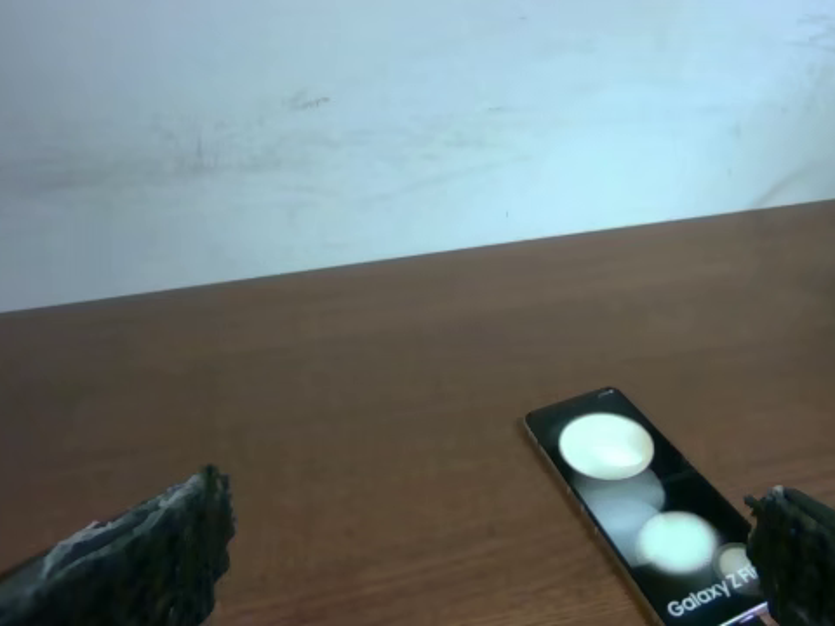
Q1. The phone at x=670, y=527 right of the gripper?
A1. yep

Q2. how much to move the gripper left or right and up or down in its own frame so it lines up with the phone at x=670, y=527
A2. right: 8.5 centimeters and down: 15.1 centimeters

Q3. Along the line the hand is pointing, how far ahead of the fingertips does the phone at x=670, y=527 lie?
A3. 13.9 centimeters

